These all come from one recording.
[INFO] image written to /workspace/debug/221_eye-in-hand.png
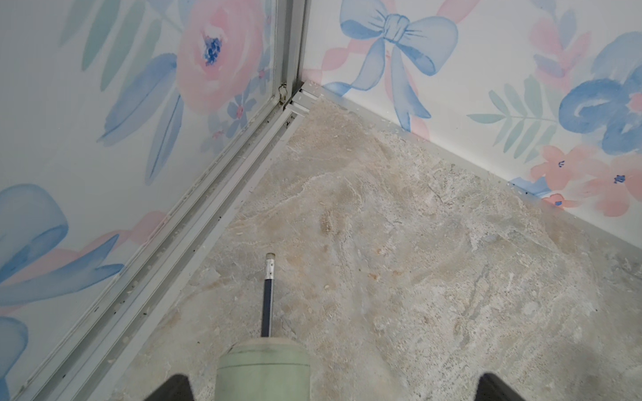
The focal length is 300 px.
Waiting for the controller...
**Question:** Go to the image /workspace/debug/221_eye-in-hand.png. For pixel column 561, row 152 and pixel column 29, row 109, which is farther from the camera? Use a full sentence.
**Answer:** Measured from the camera, the farther of pixel column 561, row 152 and pixel column 29, row 109 is pixel column 561, row 152.

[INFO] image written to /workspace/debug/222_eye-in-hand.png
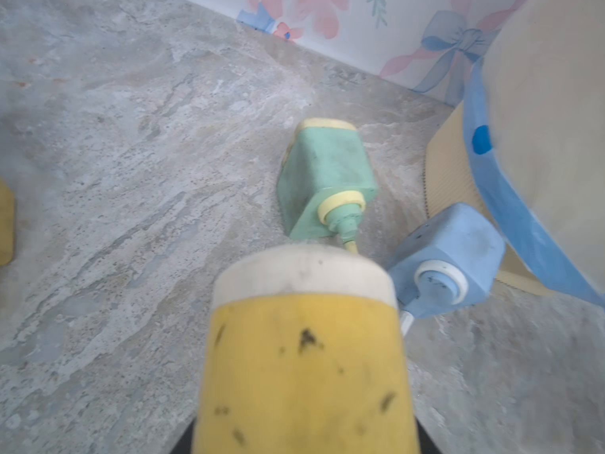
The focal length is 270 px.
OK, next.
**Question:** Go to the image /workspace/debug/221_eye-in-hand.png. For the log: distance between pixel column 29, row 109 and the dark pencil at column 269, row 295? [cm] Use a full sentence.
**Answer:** Pixel column 29, row 109 and the dark pencil at column 269, row 295 are 16.7 cm apart.

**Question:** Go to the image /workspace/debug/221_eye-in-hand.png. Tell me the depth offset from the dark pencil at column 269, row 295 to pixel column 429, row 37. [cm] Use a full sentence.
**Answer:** From the camera, pixel column 429, row 37 is more distant than the dark pencil at column 269, row 295 by 14.6 cm.

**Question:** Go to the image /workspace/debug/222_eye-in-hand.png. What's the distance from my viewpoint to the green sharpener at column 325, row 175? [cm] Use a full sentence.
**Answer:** The green sharpener at column 325, row 175 appears at a camera distance of 17.9 cm.

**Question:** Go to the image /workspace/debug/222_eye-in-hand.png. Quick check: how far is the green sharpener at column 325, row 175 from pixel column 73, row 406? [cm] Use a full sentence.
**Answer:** The vector from the green sharpener at column 325, row 175 to pixel column 73, row 406 has a length of 19.3 cm.

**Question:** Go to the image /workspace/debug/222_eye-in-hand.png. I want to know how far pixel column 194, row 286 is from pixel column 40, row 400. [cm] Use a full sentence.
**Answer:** distance from pixel column 194, row 286 to pixel column 40, row 400 is roughly 9.4 cm

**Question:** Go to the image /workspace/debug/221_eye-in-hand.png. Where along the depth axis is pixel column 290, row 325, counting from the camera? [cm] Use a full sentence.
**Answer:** Looking through the camera, pixel column 290, row 325 is about 26.0 cm away.

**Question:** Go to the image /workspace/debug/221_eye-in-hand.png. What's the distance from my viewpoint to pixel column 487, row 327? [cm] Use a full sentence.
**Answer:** Pixel column 487, row 327 appears at a camera distance of 28.8 cm.

